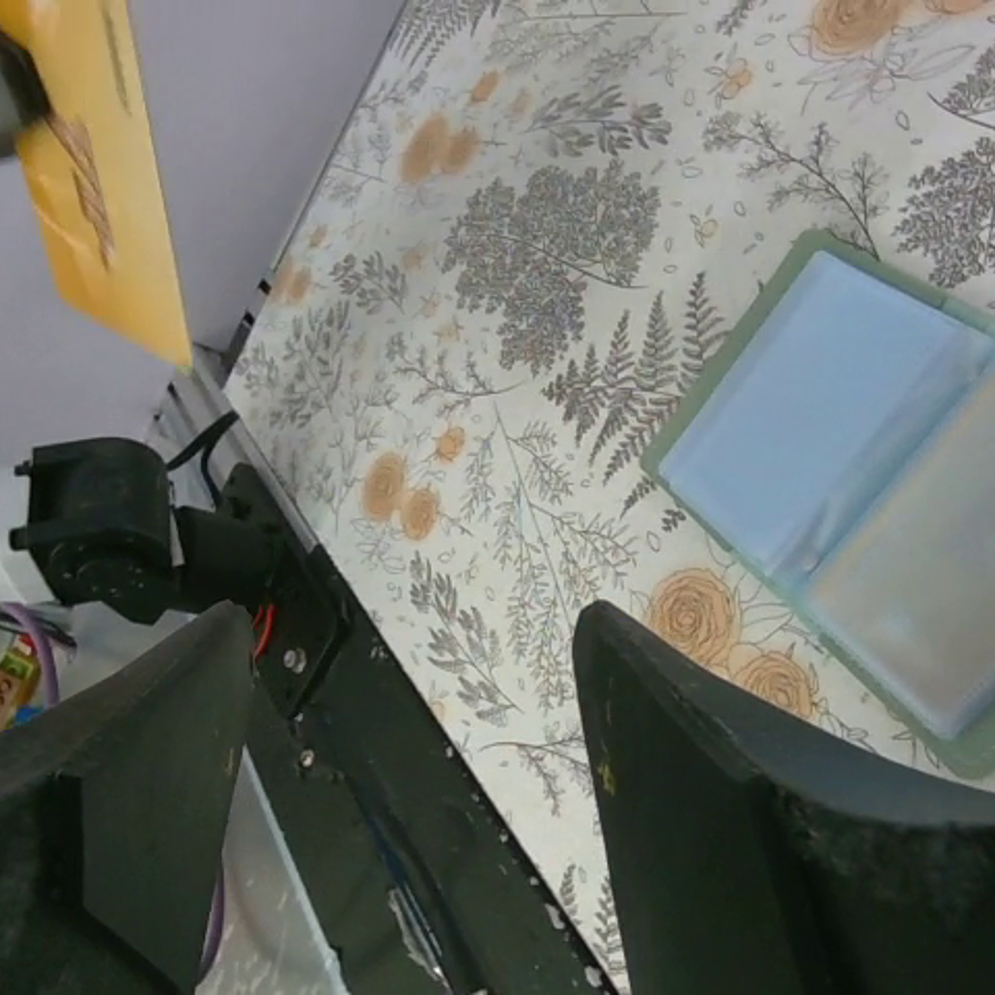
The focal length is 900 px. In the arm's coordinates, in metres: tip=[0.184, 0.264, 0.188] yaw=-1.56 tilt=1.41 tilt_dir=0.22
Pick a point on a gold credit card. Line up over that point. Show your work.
Gold credit card: pixel (88, 156)
Spot straight below the gripper: (912, 740)
Offset right in the picture ~ -0.036 m
Offset up in the picture ~ 0.096 m
Picture right, in the arm's axes = (cos(yaw), sin(yaw)) = (cos(-1.56), sin(-1.56)) = (0.011, -1.000)
Picture up, in the arm's axes = (-sin(yaw), cos(yaw)) = (1.000, 0.011)
Move = offset right * picture right + offset up * picture up = -0.036 * (0.011, -1.000) + 0.096 * (1.000, 0.011) = (0.096, 0.037) m
New position = tip + move = (0.184, 0.264) + (0.096, 0.037) = (0.280, 0.301) m
Distance to move = sqrt(0.096**2 + 0.037**2) = 0.103 m
Already lined up (within 0.02 m)? 0.103 >= 0.02, so no
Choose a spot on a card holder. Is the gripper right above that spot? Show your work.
Card holder: pixel (973, 502)
Spot straight below the gripper: (912, 740)
Offset right in the picture ~ 0.035 m
Offset up in the picture ~ 0.059 m
Picture right, in the arm's axes = (cos(yaw), sin(yaw)) = (cos(-1.56), sin(-1.56)) = (0.011, -1.000)
Picture up, in the arm's axes = (-sin(yaw), cos(yaw)) = (1.000, 0.011)
Move = offset right * picture right + offset up * picture up = 0.035 * (0.011, -1.000) + 0.059 * (1.000, 0.011) = (0.059, -0.034) m
New position = tip + move = (0.184, 0.264) + (0.059, -0.034) = (0.243, 0.230) m
Distance to move = sqrt(0.059**2 + (-0.034)**2) = 0.068 m
Lined up (within 0.02 m)? 0.068 >= 0.02, so no
